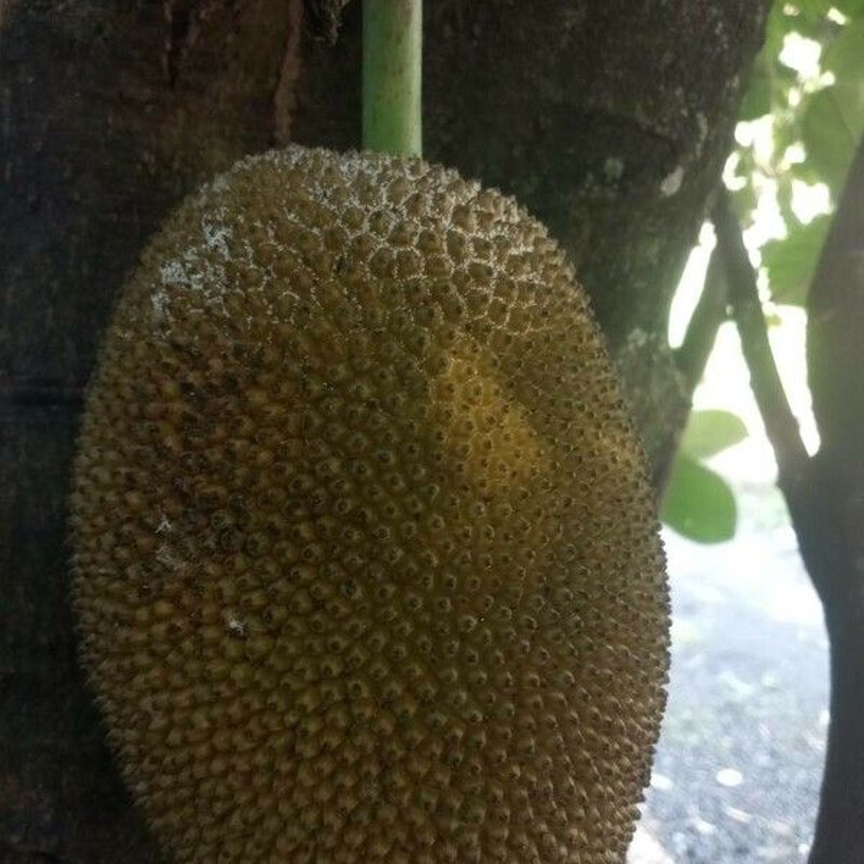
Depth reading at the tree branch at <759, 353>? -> Approximately 1.56 meters
